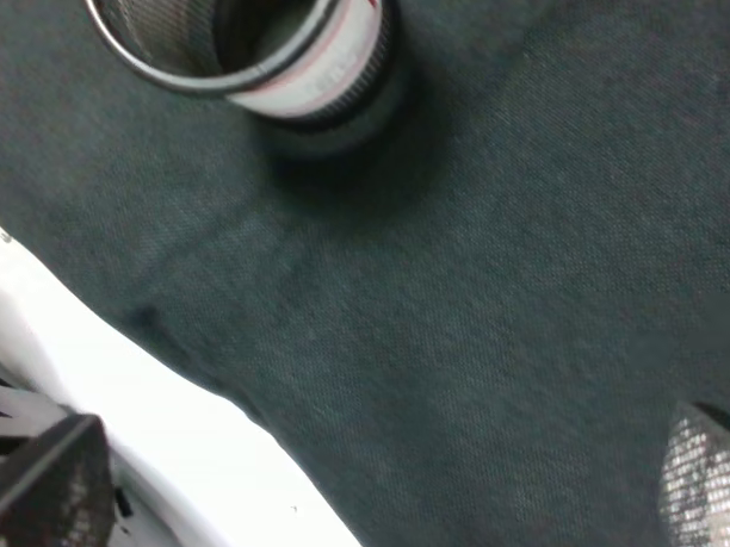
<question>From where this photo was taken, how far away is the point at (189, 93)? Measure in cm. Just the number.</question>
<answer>22.7</answer>
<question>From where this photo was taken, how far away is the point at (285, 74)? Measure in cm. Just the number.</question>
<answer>22.6</answer>
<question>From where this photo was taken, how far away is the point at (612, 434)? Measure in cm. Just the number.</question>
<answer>29.3</answer>
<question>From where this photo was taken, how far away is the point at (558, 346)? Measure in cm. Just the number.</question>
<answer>29.6</answer>
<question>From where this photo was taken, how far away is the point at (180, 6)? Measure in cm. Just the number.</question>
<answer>27.4</answer>
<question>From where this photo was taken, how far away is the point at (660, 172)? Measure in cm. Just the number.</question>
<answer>28.4</answer>
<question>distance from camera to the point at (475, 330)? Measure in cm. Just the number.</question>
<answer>30.2</answer>
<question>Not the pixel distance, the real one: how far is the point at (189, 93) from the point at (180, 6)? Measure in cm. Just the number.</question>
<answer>6.5</answer>
